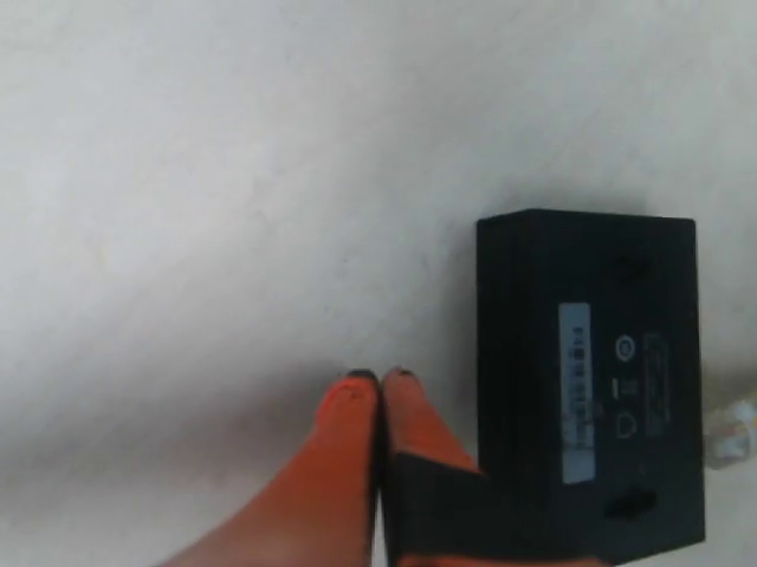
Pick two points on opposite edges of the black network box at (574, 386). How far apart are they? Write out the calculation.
Physical span ≈ 5.0 cm
Edge pixels: (478, 390), (699, 383)
Apparent span = √((699 - 478)² + (390 - 383)²) = 221 px
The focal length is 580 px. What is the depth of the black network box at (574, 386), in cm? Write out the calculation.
Depth = focal length × physical span / apparent span = 580 × 5.0 / 221 = 13.1 cm
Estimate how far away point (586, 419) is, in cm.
12.1
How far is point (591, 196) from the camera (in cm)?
16.3
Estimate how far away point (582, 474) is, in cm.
12.0
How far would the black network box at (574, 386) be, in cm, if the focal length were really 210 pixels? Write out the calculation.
Depth = focal length × physical span / apparent span = 210 × 5.0 / 221 = 4.8 cm
